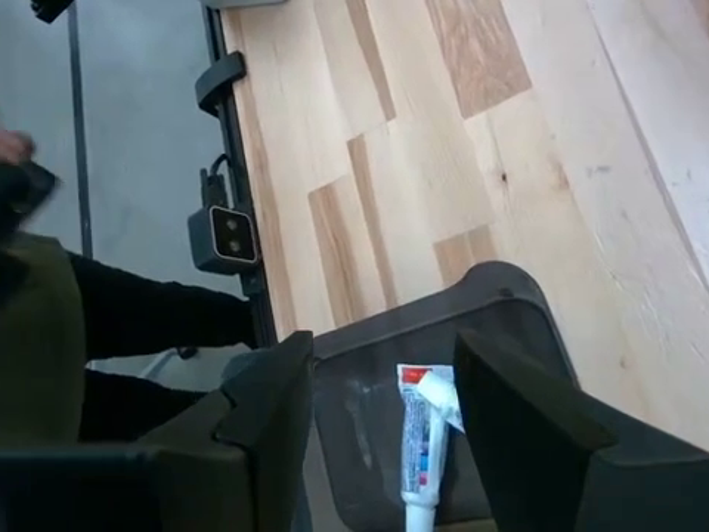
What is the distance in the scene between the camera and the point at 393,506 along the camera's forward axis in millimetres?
314

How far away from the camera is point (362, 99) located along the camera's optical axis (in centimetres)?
37.1

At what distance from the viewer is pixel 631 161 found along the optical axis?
10.83 inches

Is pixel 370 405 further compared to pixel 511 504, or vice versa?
pixel 370 405

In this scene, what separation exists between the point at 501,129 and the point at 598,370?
158 millimetres

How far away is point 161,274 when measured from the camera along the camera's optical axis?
5.776 feet

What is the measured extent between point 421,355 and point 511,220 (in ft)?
0.336

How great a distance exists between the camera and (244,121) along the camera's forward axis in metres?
0.430

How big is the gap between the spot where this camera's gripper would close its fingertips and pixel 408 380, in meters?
0.204

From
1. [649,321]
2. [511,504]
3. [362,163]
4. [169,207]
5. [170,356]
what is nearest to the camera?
[511,504]

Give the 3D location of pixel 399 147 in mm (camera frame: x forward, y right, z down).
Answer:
(349, 32, -86)

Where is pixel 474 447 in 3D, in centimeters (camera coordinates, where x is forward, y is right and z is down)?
(9.4, 2.4, 3.5)

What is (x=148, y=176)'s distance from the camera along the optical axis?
6.182ft

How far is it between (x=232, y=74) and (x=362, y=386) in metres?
0.301

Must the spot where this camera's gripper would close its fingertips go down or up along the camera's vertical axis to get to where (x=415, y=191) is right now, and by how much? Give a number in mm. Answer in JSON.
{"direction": "up", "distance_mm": 71}

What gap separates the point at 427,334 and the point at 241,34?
333 millimetres

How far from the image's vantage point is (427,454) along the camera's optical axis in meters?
0.287

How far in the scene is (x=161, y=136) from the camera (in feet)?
6.177

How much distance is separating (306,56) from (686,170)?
11.43 inches

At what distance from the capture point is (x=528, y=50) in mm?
312

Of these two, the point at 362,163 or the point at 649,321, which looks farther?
the point at 362,163

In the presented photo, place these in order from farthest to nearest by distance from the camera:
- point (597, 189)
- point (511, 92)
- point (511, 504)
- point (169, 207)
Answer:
1. point (169, 207)
2. point (511, 92)
3. point (597, 189)
4. point (511, 504)

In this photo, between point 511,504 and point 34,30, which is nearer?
point 511,504

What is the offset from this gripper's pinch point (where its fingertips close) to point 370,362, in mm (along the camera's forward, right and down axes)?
(226, 4, 48)

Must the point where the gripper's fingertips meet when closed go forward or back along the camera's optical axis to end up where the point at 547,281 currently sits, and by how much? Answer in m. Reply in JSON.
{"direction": "forward", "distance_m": 0.179}

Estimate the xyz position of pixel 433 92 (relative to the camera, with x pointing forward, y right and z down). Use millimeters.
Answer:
(342, 56, -123)

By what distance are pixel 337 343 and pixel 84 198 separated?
2.140 m
